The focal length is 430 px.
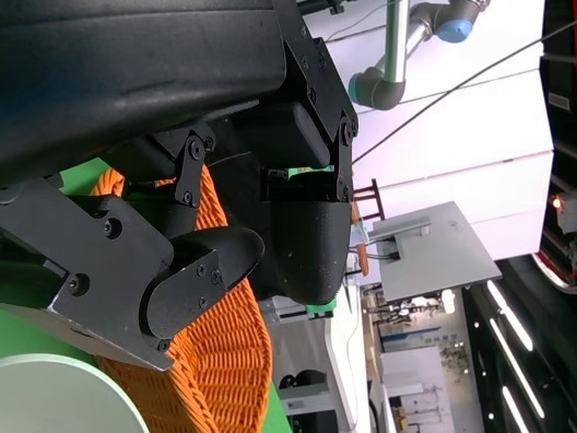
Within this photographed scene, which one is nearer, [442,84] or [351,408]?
[351,408]

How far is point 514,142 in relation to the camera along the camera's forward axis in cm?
201.4

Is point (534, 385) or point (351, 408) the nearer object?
point (351, 408)

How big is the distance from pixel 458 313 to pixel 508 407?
52.72 inches

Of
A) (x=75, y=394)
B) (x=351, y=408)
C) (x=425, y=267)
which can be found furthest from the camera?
(x=425, y=267)

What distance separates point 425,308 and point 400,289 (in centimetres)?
435.6

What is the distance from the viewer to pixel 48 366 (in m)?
0.19

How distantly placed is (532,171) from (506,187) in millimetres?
144

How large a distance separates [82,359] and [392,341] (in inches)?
221.74

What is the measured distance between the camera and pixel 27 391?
0.20 meters

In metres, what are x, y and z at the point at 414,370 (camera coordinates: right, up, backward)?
(1.611, -1.957, -5.478)

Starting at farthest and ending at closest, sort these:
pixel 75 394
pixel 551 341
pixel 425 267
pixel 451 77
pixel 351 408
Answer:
1. pixel 551 341
2. pixel 451 77
3. pixel 425 267
4. pixel 351 408
5. pixel 75 394

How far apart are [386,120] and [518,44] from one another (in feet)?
2.19

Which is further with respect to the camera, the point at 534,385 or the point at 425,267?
the point at 534,385

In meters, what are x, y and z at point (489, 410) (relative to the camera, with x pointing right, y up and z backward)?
(2.560, -2.475, -5.450)

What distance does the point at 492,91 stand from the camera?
1.98 m

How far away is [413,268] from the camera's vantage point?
1416 millimetres

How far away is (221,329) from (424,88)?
1.83 meters

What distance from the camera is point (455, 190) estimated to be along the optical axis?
2.16 m

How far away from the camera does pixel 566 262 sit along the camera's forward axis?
5196 millimetres

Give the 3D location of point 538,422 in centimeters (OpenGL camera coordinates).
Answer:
(312.1, -257.4, -531.8)

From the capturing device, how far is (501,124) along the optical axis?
78.97 inches

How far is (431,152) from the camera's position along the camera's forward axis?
2.08m
